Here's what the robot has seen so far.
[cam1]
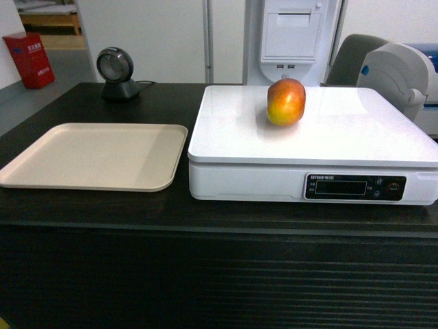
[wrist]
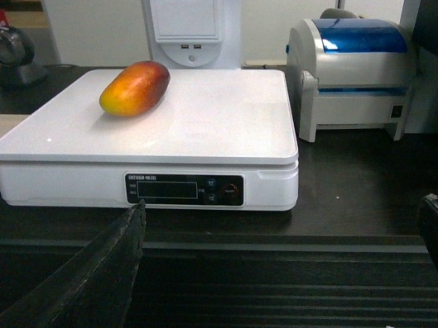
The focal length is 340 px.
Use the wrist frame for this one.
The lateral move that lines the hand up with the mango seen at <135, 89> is 153 mm left.
